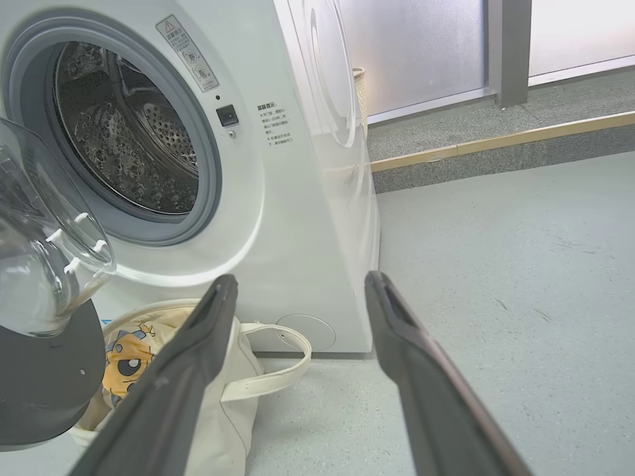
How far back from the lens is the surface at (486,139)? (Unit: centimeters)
99.4 cm

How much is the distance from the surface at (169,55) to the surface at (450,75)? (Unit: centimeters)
120.7 cm

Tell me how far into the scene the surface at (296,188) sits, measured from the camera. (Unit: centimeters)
41.0 cm

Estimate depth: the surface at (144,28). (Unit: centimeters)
33.9 cm

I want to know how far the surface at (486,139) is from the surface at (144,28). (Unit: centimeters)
95.6 cm

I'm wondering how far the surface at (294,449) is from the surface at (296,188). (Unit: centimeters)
41.3 cm

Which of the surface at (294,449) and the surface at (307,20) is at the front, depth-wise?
the surface at (307,20)

